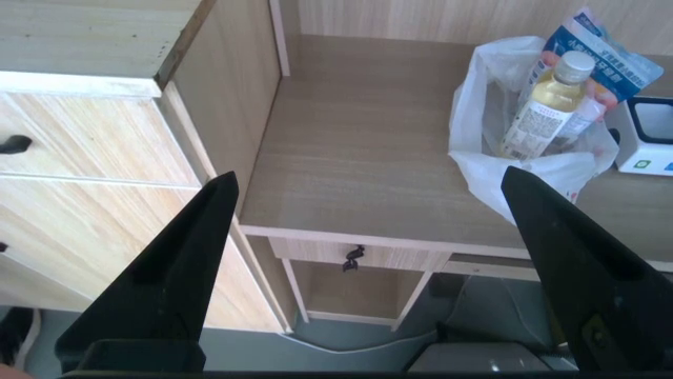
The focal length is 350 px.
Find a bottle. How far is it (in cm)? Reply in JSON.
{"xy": [545, 112], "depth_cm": 46.9}
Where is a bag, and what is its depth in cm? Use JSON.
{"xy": [503, 58], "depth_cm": 59.0}
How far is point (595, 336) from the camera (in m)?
0.084
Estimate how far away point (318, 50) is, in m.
0.733
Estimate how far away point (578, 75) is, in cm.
42.6
